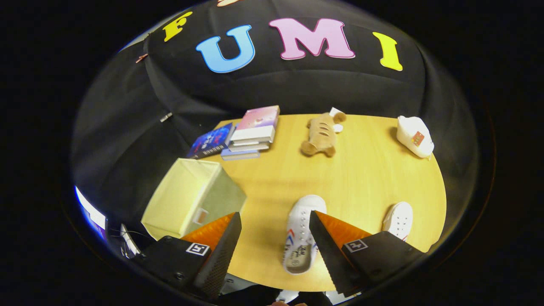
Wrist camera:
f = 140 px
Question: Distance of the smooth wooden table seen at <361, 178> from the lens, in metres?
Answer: About 0.356 metres

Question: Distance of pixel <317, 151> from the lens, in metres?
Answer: About 0.446 metres

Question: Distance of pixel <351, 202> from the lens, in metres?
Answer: About 0.314 metres

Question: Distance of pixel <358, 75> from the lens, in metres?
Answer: About 0.471 metres

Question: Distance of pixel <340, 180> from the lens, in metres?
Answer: About 0.374 metres

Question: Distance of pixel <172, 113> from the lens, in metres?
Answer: About 0.828 metres

